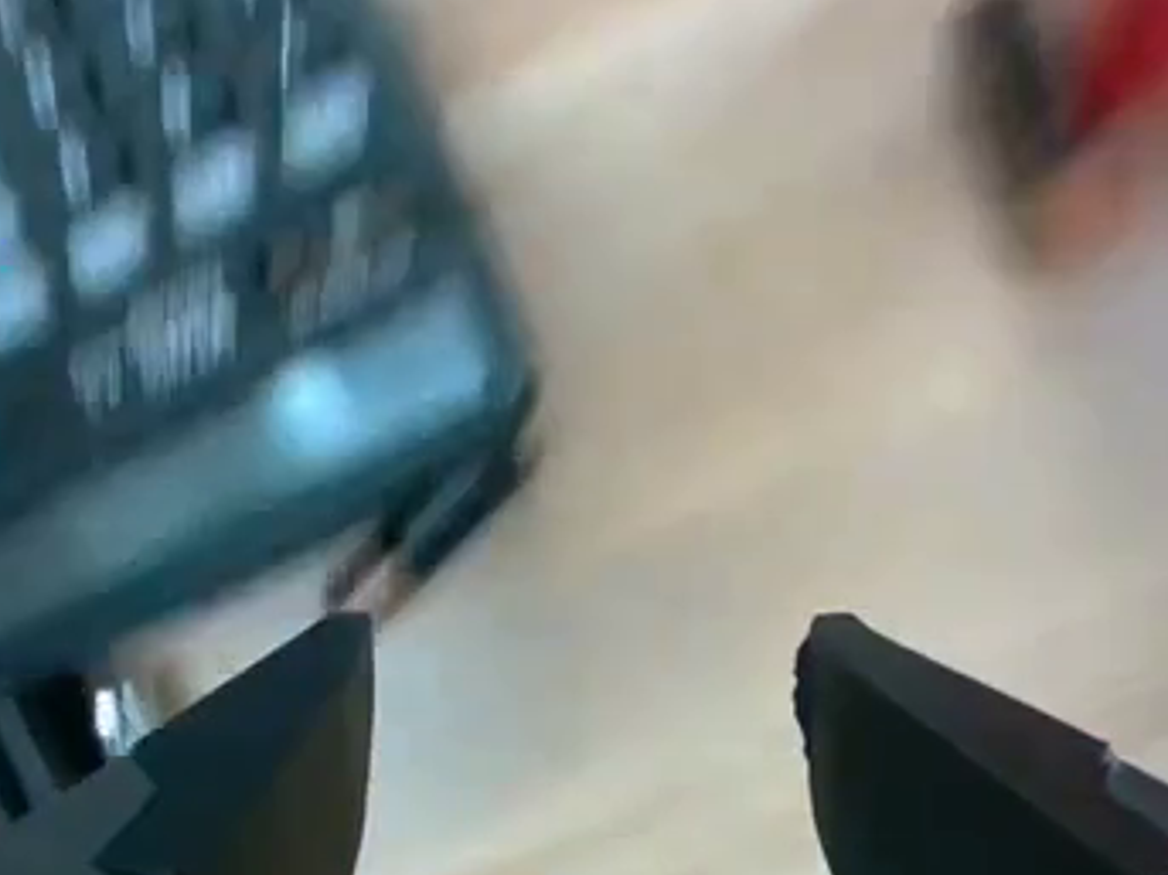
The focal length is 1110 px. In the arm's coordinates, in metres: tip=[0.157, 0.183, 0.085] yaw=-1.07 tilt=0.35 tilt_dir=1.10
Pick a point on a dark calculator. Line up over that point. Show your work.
Dark calculator: at (114, 233)
Where the gripper would land: (657, 552)
Offset right in the image ≈ -0.087 m
Offset up in the image ≈ 0.054 m
Image right, in the arm's axes = (cos(yaw), sin(yaw)) = (cos(-1.07), sin(-1.07)) = (0.480, -0.877)
Image up, in the arm's axes = (-sin(yaw), cos(yaw)) = (0.877, 0.480)
Move = offset right × image right + offset up × image up = -0.087 × (0.480, -0.877) + 0.054 × (0.877, 0.480) = (0.006, 0.102) m
Goal = tip + move = (0.157, 0.183) + (0.006, 0.102) = (0.163, 0.285) m
Distance to move = √(0.006² + 0.102²) = 0.102 m
Lined up to begin with (within 0.02 m)? 0.102 ≥ 0.02, so no
